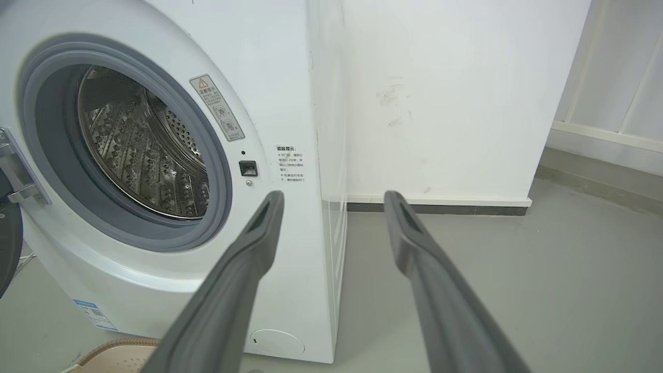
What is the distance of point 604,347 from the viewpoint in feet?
1.781

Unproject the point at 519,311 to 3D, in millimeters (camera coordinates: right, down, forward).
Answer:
(492, 331, 644)

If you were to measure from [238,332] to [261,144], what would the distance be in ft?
0.855

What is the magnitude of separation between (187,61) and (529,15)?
887 mm

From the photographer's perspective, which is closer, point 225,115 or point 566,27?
point 225,115

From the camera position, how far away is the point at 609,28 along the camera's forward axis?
99.9 cm

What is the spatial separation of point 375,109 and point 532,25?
0.493m

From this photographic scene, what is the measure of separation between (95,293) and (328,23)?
0.703 m

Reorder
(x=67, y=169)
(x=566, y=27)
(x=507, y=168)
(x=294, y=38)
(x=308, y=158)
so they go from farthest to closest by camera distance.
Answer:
(x=507, y=168), (x=566, y=27), (x=67, y=169), (x=308, y=158), (x=294, y=38)

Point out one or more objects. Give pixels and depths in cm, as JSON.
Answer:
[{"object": "washing machine", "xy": [305, 77], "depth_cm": 26.2}]

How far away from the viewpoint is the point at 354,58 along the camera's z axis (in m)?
0.809

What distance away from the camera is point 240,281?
0.239 ft

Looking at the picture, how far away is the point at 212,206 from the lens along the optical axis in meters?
0.383

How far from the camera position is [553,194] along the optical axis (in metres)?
1.093

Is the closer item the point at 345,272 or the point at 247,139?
the point at 247,139

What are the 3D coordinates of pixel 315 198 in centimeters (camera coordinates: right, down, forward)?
(-1.8, 1.9, 33.3)

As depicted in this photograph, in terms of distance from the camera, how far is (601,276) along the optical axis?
2.320ft

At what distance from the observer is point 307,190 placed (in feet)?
1.076
